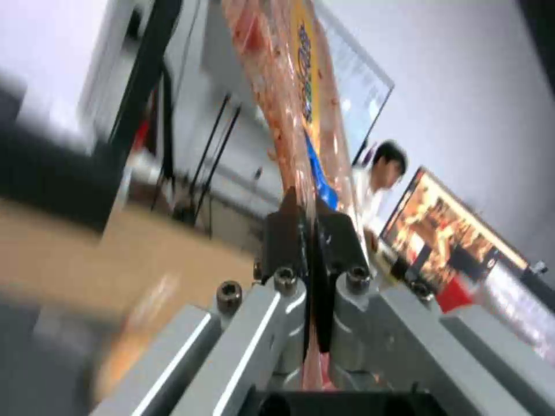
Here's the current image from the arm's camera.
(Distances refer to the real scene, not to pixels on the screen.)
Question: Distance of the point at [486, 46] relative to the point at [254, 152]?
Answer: About 2.67m.

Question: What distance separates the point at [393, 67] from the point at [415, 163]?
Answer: About 0.95m.

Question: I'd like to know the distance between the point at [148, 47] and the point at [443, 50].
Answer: About 3.29m.

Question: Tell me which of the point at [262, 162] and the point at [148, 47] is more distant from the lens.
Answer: The point at [262, 162].

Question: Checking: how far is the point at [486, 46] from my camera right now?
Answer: About 3.03m.

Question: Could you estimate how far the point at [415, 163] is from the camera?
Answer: About 3.39m.

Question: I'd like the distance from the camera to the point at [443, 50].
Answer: About 2.97m.

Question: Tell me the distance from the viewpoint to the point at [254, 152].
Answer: About 3.06m.

